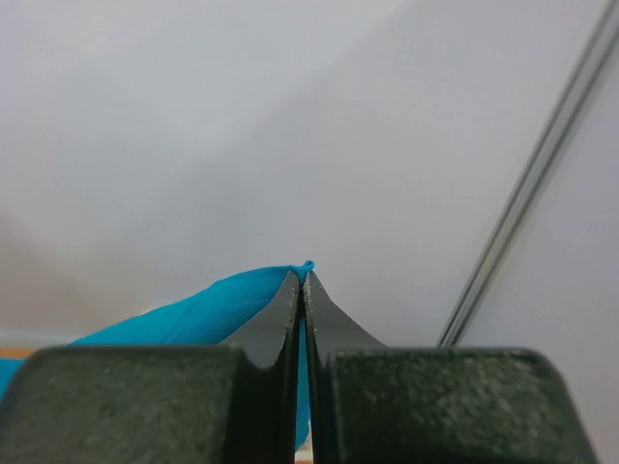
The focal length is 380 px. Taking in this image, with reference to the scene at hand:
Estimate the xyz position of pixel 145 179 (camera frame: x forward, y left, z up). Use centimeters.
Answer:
(56.1, 24.0, 7.7)

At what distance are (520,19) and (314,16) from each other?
0.254 meters

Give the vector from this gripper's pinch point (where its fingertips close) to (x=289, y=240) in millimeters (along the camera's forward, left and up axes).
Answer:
(484, 25, 4)

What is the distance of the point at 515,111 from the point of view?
51.9cm

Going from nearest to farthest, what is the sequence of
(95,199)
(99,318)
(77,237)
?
(95,199)
(77,237)
(99,318)

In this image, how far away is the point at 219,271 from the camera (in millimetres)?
667

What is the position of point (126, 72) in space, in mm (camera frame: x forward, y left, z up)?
(475, 229, 203)

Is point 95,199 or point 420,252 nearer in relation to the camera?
point 95,199

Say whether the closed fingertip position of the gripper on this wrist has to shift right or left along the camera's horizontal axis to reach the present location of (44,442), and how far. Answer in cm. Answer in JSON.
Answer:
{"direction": "left", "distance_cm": 1.9}

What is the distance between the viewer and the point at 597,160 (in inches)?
18.81

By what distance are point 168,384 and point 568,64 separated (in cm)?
62.3

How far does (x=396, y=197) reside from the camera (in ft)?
1.943

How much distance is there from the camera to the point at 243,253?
64.6cm

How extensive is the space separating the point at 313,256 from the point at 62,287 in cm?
46.2

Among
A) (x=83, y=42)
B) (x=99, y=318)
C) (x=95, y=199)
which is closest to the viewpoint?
(x=83, y=42)

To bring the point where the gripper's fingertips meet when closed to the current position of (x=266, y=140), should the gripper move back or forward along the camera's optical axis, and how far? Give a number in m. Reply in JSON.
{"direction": "forward", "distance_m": 0.385}

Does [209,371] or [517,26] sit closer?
[209,371]

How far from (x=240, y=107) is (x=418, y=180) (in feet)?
0.934

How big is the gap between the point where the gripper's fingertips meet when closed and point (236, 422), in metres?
0.114

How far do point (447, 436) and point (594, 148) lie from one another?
600 mm

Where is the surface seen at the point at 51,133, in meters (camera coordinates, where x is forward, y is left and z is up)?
(0.517, 0.354, 0.135)

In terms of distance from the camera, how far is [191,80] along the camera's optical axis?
485 millimetres

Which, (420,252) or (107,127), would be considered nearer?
(107,127)

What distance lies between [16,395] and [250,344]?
0.050 meters

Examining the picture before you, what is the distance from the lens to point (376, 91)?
49.9 cm

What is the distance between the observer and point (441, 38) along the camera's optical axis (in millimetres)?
464

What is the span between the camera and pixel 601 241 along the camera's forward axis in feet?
1.488
